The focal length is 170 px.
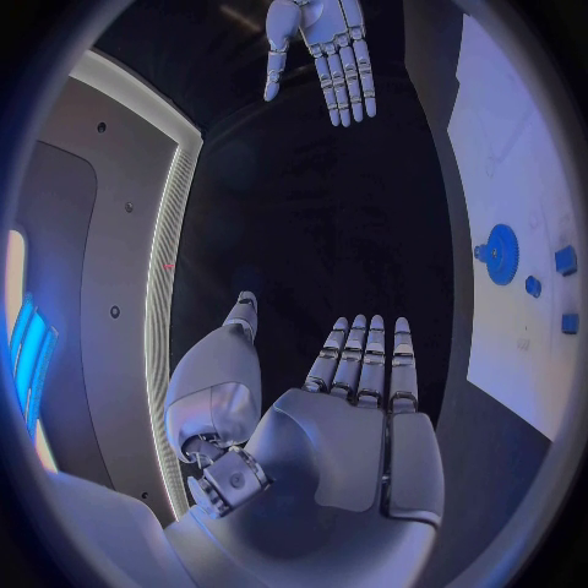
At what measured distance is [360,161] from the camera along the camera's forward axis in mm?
620

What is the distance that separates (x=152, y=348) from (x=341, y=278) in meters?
1.412

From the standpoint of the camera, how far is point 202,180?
3.744ft

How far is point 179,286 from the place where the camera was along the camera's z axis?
1.159 metres

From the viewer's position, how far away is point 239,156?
3.141ft

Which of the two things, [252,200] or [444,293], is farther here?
[252,200]

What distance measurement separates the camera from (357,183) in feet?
2.060

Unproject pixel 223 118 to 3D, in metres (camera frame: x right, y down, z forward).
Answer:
(-0.672, -1.304, 1.118)

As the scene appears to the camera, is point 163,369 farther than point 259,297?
Yes

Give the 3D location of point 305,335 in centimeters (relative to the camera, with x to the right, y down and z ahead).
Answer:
(3.8, 13.4, 69.8)

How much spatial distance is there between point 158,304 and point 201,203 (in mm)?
721

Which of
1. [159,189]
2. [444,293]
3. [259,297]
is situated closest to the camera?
[444,293]

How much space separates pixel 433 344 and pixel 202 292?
4.055 feet

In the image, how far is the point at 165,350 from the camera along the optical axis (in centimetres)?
109.6

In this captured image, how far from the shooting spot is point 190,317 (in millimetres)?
1065

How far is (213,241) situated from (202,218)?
24.7 centimetres

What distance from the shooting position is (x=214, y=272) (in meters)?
0.972

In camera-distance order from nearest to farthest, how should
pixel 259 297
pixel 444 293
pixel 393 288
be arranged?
pixel 444 293
pixel 393 288
pixel 259 297

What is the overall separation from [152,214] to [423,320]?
69.80 inches

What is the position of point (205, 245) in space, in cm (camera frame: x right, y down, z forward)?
(-63.3, -27.6, 103.8)

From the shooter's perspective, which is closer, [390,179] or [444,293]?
[444,293]

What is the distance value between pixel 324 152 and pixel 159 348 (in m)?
1.568

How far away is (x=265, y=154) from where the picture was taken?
2.804 ft
